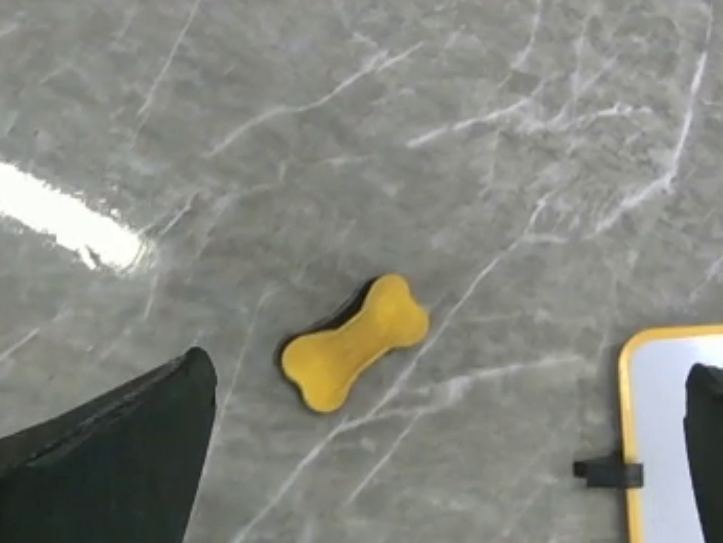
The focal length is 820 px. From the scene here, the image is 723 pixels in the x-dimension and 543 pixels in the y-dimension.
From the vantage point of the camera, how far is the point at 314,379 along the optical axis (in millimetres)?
383

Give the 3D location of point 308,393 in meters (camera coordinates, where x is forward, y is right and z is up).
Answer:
(0.382, -0.023, -0.056)

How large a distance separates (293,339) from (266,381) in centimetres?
2.3

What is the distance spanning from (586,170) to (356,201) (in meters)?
0.145

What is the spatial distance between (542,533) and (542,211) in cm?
17.9

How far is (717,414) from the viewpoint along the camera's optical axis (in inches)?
4.69

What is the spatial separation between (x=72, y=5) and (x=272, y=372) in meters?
0.186

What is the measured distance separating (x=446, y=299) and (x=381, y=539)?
12.6 cm

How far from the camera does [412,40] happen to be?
435 mm

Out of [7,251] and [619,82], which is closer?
[7,251]

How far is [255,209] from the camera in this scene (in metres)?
0.399

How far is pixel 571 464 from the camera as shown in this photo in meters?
0.450

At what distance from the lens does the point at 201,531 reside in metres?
0.380

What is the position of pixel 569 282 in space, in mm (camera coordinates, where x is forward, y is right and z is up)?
(459, 119, -7)

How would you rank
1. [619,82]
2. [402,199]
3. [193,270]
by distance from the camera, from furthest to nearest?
[619,82]
[402,199]
[193,270]

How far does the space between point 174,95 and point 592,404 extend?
0.277 m

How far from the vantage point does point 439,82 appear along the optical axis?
0.439m

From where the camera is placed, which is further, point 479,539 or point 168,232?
point 479,539

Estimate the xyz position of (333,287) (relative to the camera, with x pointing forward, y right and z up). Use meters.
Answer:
(0.410, -0.013, -0.008)

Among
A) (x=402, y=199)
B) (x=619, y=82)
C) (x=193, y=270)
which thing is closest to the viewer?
(x=193, y=270)

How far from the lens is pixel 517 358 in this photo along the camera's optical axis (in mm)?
443

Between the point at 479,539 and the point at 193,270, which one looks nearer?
the point at 193,270

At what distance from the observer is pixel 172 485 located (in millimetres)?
137
